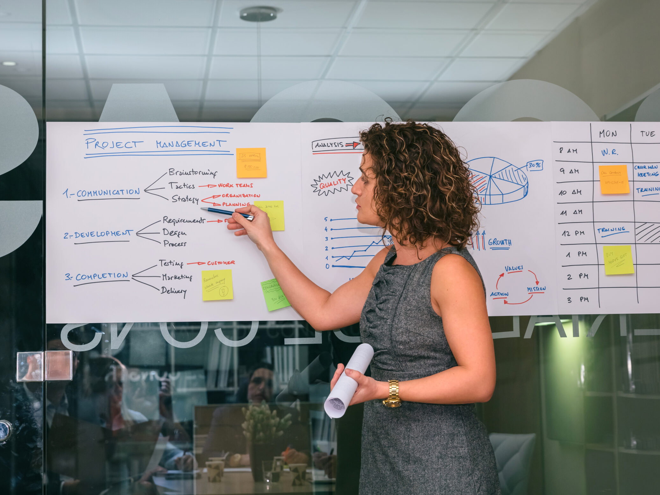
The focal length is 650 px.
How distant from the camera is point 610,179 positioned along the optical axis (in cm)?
217

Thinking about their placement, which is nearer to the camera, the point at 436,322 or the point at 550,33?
the point at 436,322

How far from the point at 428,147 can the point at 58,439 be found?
4.65ft

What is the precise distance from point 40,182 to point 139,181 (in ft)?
0.98

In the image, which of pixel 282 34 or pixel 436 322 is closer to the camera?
pixel 436 322

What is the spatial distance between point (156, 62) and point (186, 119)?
0.22 meters

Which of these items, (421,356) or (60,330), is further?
(60,330)

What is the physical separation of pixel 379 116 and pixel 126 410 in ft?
4.05

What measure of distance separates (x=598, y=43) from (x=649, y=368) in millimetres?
1157

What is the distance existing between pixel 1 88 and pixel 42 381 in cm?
92

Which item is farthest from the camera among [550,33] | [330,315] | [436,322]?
[550,33]

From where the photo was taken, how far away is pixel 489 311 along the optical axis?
2128 millimetres

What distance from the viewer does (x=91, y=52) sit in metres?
2.11

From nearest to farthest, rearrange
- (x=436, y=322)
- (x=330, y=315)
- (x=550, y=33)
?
(x=436, y=322)
(x=330, y=315)
(x=550, y=33)

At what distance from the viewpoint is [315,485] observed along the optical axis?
2052 mm

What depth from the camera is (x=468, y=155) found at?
2.16 meters

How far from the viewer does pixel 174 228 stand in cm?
205

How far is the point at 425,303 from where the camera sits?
59.2 inches

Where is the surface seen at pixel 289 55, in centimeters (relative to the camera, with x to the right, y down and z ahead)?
(-13, -64, 217)

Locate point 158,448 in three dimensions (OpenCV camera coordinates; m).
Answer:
(-0.53, 0.62, 2.02)

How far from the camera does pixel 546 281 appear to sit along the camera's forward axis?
2.14 meters

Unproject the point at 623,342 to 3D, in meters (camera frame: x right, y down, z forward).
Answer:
(1.00, 0.32, 2.18)

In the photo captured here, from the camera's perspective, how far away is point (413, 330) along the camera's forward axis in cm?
150
